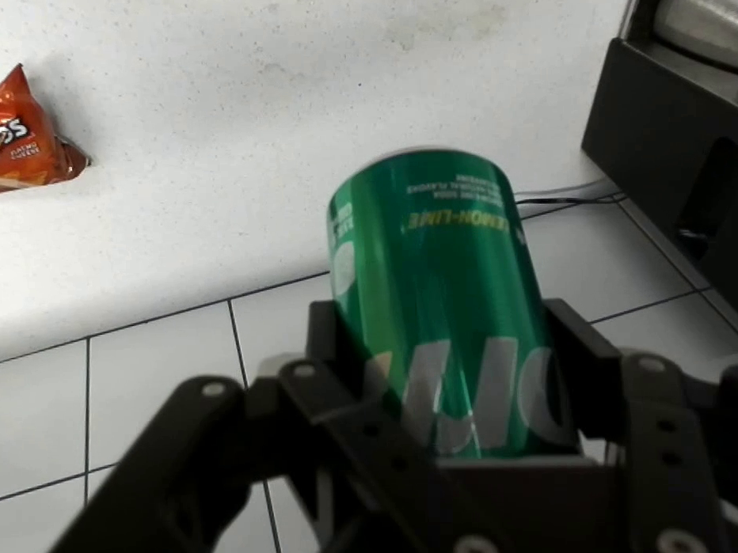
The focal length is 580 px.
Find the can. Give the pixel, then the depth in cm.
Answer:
(437, 244), 14.1 cm

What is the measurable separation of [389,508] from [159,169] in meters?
0.623

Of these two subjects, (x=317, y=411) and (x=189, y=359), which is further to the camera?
(x=189, y=359)

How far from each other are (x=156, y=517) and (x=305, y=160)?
2.079ft

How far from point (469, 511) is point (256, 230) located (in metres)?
0.696

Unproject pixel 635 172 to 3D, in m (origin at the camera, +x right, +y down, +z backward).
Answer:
(0.326, -0.129, -0.731)

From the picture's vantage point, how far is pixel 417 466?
8.5 cm

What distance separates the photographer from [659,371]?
12.2cm

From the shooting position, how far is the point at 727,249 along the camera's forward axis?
2.052 ft

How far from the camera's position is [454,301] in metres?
0.134

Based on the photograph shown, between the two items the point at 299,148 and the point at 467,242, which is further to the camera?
the point at 299,148

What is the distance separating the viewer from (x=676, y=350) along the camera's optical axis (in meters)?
0.745

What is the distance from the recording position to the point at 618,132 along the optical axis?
0.738 meters

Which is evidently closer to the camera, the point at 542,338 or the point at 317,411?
the point at 317,411

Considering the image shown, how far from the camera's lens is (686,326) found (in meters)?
0.767

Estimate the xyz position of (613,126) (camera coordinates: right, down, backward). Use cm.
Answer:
(30.5, -18.8, -74.5)

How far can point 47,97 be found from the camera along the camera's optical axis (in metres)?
0.537

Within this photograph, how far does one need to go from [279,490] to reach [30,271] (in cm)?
39.9
